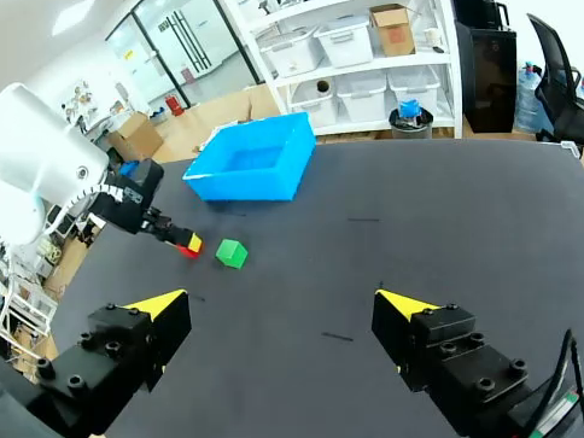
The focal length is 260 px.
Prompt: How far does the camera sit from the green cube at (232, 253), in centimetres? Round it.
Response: 35

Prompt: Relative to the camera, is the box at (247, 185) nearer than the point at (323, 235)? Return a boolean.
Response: False

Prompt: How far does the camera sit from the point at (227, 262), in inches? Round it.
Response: 14

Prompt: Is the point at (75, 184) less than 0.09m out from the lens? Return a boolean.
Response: False

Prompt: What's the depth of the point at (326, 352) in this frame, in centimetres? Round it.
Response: 25

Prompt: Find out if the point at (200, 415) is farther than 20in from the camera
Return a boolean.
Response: False

